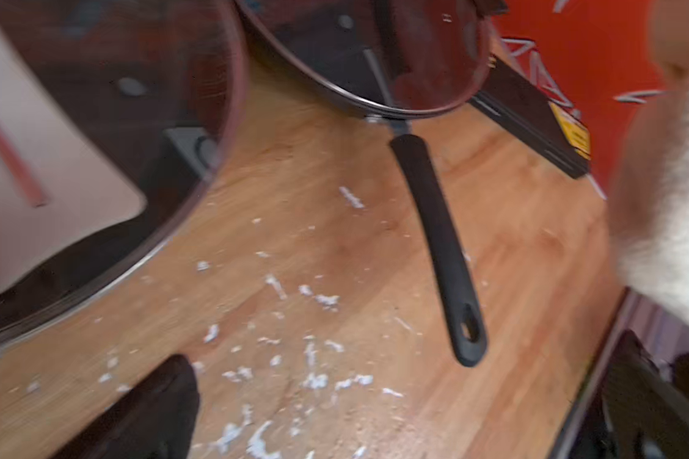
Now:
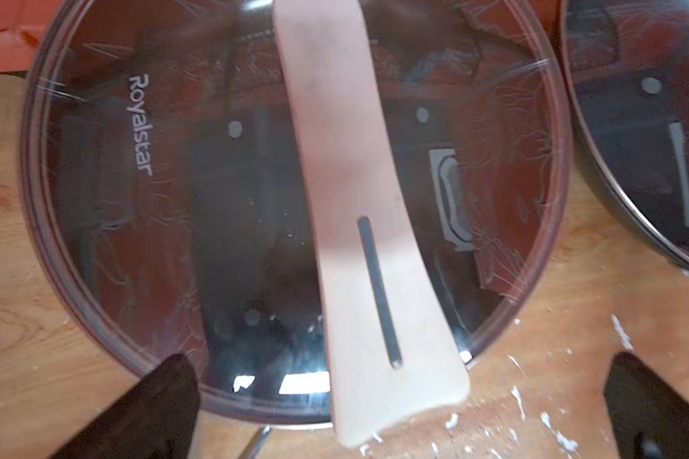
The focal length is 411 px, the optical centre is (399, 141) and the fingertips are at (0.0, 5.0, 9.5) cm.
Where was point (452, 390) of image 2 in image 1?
[119, 211]
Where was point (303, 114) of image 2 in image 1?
out of view
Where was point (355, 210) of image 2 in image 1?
out of view
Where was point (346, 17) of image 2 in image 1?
out of view
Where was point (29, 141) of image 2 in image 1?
out of view
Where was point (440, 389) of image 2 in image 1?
[103, 213]
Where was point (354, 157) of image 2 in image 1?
out of view
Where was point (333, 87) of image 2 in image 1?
out of view
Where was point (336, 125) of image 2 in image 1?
out of view
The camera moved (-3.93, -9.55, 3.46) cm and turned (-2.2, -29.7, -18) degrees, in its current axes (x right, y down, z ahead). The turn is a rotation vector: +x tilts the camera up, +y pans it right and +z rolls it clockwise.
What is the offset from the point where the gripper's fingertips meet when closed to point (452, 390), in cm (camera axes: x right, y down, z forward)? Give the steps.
In image 1: (119, 211)
Lens distortion: small
With the camera's turn undone = (119, 211) rotated by (2.2, 29.7, 18) degrees = (360, 140)
Parallax in y = 140 - 390 = -250 px
Pixels from centre = 140 - 141 = -1 px
Depth = (focal length * move down - pixels from centre * move ahead) / parallax = (411 * (-9.55) - (-1) * 3.46) / (-250) = (-3925.05 - (-3.46)) / (-250) = -3921.59 / (-250) = 15.7 cm
Right of the camera ≈ 2.0 cm
Down from the camera ≈ 9.0 cm
Offset = (right, down, depth) - fingertips = (2.0, 9.0, 15.7) - (0.0, 5.0, 9.5) = (2.0, 4.0, 6.2) cm
Would the fingertips close on that exact spot? no
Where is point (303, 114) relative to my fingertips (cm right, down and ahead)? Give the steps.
In image 1: out of view, so can't triangulate
Depth by eye ≈ 17.8 cm
Right of the camera = (x - centre x) * depth / focal length = (303 - 399) * 17.8 / 411 = -4.2 cm
Down from the camera = (y - centre y) * depth / focal length = (114 - 141) * 17.8 / 411 = -1.2 cm
Offset = (right, down, depth) - fingertips = (-4.2, -1.2, 17.8) - (0.0, 5.0, 9.5) = (-4.2, -6.2, 8.3) cm
Would the fingertips close on that exact spot? no
